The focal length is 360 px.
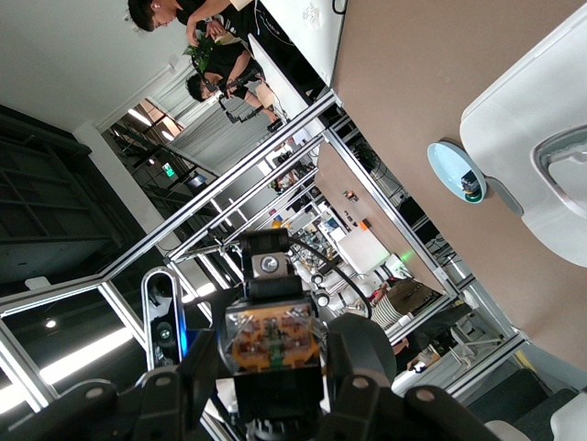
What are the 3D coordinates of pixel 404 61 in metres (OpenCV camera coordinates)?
(0.237, -0.353, 0.775)

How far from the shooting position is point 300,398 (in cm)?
15.4

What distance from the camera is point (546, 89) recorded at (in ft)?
0.98

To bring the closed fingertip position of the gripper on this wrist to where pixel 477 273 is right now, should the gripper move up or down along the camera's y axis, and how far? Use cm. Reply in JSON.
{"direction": "down", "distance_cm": 13.1}

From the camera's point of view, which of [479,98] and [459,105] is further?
[459,105]

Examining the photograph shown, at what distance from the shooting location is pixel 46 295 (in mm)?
1151

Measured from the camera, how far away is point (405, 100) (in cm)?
89.2

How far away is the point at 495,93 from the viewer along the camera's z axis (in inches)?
14.04

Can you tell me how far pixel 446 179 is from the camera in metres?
0.95

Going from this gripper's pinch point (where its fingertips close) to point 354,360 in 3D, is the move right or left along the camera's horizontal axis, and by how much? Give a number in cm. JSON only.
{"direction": "right", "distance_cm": 6.3}

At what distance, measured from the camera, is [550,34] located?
27.1 cm

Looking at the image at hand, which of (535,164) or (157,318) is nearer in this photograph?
(157,318)

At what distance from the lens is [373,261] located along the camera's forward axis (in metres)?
2.89

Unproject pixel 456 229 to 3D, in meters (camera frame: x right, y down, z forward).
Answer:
(0.541, 0.024, 1.193)

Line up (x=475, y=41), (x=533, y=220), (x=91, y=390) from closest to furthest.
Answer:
(x=91, y=390), (x=533, y=220), (x=475, y=41)

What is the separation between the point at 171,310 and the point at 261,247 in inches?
5.02

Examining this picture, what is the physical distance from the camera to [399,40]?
2.422 feet

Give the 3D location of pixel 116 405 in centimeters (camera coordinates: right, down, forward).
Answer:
(-5.6, 5.7, 10.9)

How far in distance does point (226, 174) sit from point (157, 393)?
137.3 centimetres

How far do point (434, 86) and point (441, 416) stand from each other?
767 millimetres

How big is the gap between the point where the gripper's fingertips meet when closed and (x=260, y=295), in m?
0.03

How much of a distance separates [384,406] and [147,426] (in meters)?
0.07

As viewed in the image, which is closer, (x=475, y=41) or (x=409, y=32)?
(x=475, y=41)

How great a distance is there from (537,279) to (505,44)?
663 mm

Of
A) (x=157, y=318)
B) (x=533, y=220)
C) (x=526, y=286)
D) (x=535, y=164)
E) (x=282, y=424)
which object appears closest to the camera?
(x=282, y=424)

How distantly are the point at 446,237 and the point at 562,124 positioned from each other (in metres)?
1.11

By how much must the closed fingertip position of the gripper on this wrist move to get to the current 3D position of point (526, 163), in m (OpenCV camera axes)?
(0.264, -0.124, 0.222)
